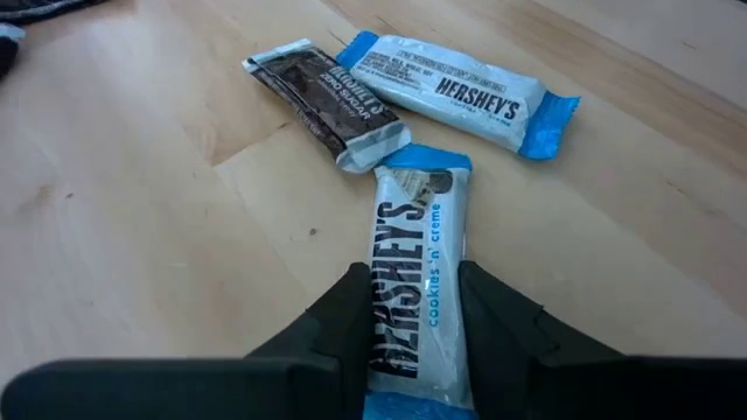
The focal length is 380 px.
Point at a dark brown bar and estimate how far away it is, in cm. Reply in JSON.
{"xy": [327, 104], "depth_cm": 13.7}
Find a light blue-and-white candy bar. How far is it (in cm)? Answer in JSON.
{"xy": [417, 238], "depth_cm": 11.0}
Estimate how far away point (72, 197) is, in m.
0.135
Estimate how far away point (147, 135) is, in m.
0.148
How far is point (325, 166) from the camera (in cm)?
13.6
